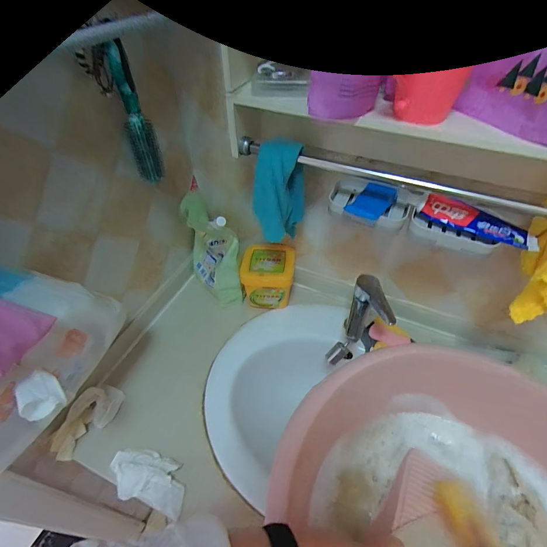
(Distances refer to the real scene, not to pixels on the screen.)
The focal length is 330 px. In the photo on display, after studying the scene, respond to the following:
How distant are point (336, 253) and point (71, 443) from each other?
616 millimetres

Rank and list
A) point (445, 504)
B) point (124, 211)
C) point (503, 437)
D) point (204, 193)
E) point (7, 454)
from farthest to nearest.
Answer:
point (204, 193) → point (124, 211) → point (503, 437) → point (445, 504) → point (7, 454)

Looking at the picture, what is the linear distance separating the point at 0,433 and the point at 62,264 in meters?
0.241

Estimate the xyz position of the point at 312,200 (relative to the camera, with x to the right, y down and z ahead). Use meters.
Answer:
(0.081, -0.150, 0.665)

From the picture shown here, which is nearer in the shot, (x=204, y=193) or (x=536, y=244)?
(x=536, y=244)

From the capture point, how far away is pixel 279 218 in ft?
1.803

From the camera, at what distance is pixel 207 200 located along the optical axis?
0.741 metres

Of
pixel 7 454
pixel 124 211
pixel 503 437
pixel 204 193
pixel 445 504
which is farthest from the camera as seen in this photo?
pixel 204 193

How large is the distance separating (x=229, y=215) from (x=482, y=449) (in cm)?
64.7

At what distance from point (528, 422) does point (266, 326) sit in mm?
475

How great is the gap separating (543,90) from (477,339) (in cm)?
50.7

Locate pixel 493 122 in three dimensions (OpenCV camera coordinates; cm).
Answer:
(26.9, -18.5, 39.8)

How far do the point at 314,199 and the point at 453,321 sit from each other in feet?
1.315

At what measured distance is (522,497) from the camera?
18.34 inches

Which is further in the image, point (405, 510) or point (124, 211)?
point (124, 211)

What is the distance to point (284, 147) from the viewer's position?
1.639ft

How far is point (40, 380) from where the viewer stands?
0.365 meters

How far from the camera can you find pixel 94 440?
59.2 cm

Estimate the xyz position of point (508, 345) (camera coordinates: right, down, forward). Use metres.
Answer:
(0.489, 0.150, 0.678)

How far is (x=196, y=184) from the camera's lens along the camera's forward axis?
0.686 meters

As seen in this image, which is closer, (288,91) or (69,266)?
(288,91)

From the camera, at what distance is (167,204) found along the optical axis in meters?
0.695

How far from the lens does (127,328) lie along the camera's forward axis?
683 millimetres
